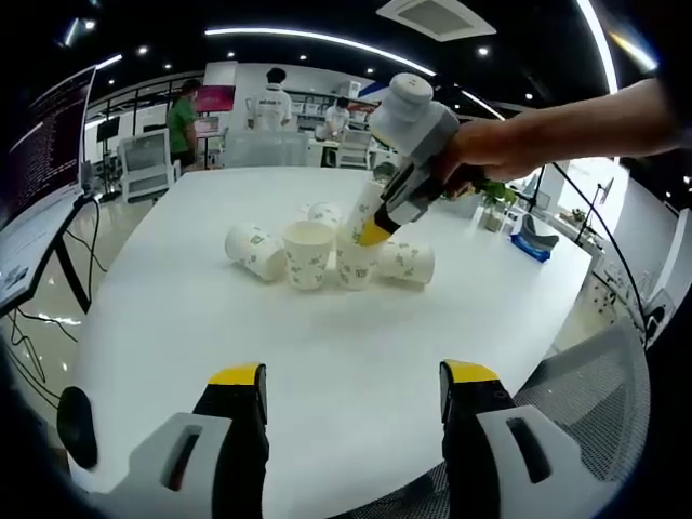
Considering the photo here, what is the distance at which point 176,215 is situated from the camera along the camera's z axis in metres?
0.47

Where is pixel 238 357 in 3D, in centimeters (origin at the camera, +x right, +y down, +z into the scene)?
(-12.7, 10.9, 21.8)

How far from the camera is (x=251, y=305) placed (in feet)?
0.94

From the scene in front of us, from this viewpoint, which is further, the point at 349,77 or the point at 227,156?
the point at 349,77

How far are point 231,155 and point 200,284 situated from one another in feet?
2.98

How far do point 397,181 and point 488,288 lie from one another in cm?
31.8

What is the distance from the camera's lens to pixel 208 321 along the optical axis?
0.25m

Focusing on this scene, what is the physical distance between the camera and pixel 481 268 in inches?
18.88

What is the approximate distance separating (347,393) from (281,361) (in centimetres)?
7.9

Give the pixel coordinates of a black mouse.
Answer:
(74, 427)

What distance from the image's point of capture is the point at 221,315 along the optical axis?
0.26 m

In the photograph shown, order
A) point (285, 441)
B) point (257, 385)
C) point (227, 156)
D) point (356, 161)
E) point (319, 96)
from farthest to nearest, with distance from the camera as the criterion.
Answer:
1. point (319, 96)
2. point (356, 161)
3. point (227, 156)
4. point (285, 441)
5. point (257, 385)

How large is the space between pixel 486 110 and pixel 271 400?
21.997 feet

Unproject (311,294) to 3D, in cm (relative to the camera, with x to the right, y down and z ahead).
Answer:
(-5.7, 5.0, 32.7)

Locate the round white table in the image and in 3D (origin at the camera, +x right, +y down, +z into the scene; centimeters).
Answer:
(324, 357), at (-3.0, 11.1, 24.3)

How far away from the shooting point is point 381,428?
17.7 centimetres

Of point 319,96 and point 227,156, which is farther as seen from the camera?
point 319,96

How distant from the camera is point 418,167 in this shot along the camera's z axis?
0.655 ft

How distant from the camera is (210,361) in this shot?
0.20m

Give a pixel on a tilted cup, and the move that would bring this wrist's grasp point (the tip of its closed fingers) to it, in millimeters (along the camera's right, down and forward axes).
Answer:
(366, 203), offset (21, -121, 157)

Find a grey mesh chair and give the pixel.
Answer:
(595, 400)
